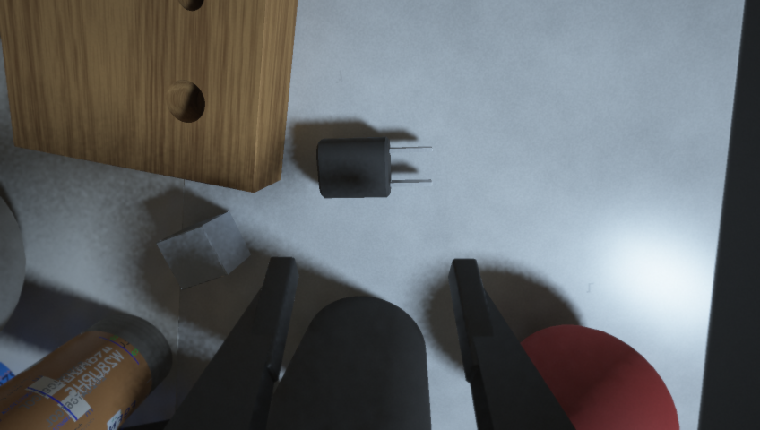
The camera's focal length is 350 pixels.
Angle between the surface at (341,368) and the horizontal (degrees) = 90°
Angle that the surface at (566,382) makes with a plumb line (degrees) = 27°
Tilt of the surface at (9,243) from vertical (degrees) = 31°
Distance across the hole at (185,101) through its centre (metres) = 0.014 m
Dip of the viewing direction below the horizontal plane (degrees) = 73°
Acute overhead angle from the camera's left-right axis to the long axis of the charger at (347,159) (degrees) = 2°
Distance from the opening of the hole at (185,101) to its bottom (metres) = 0.018 m
